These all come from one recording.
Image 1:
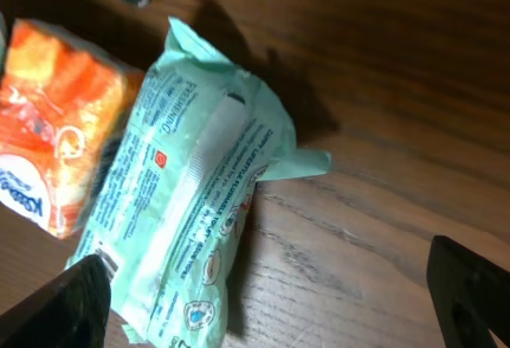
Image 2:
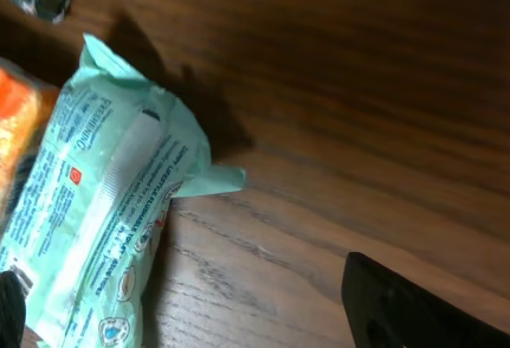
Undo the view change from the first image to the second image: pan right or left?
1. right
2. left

2

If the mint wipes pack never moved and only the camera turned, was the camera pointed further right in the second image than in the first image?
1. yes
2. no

1

